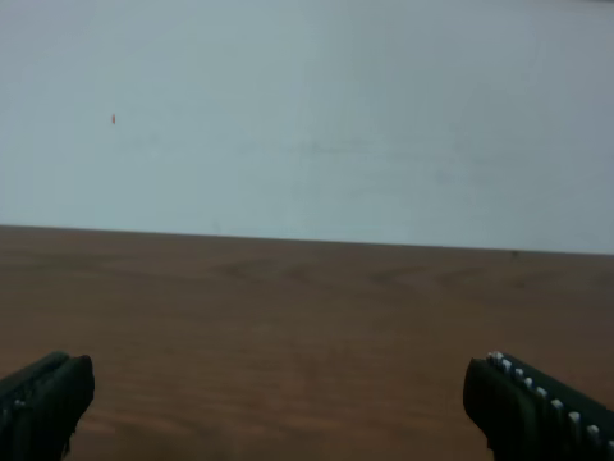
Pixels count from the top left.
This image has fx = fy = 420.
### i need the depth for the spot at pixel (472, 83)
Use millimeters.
576 mm

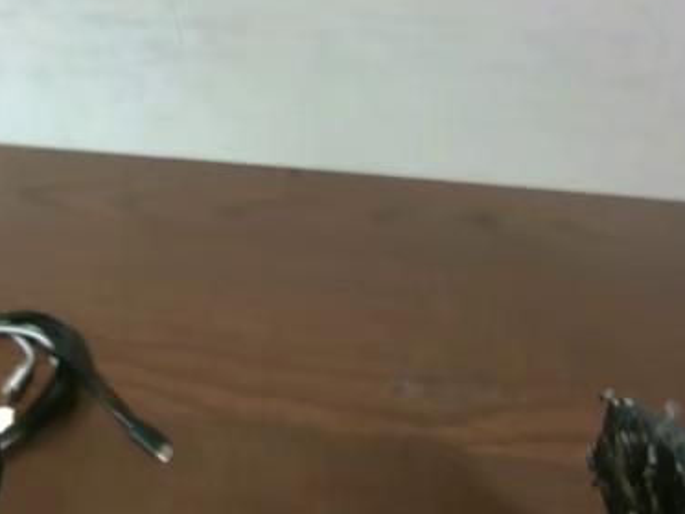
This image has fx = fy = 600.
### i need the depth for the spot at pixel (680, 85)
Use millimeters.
568 mm

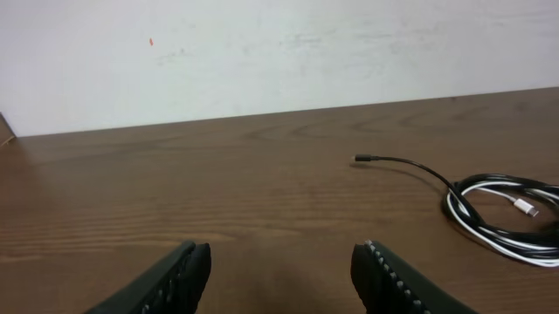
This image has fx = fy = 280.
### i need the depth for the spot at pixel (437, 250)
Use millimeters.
286 mm

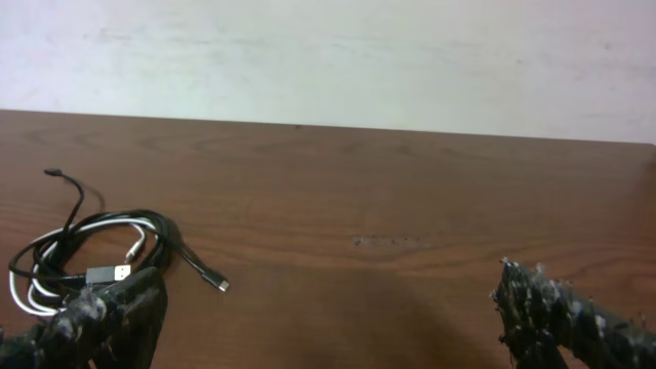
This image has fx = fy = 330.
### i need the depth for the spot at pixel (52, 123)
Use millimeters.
596 mm

